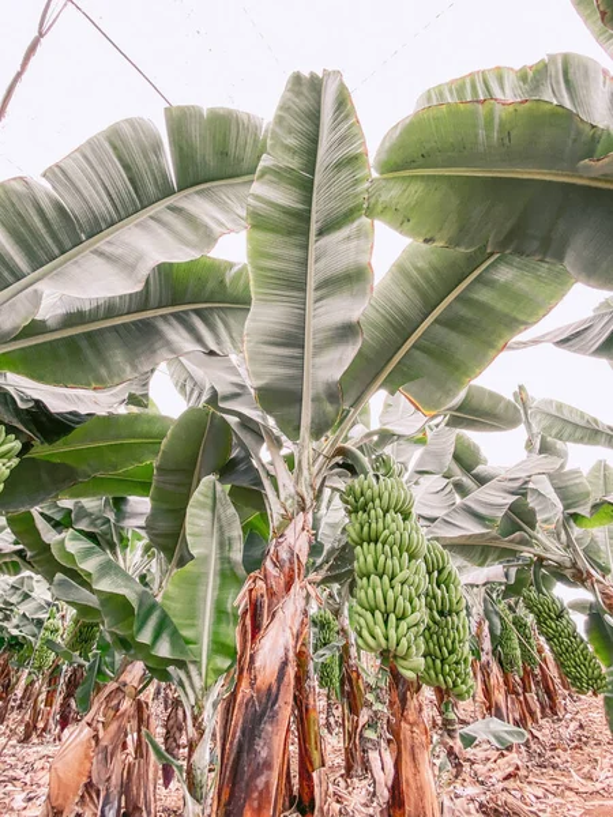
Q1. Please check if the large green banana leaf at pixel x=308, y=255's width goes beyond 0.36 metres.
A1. Yep.

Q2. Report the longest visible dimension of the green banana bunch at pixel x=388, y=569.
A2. I'd put the green banana bunch at pixel x=388, y=569 at 0.81 metres.

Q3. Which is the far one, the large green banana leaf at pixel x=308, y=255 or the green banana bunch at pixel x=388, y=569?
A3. The large green banana leaf, it's more distant.

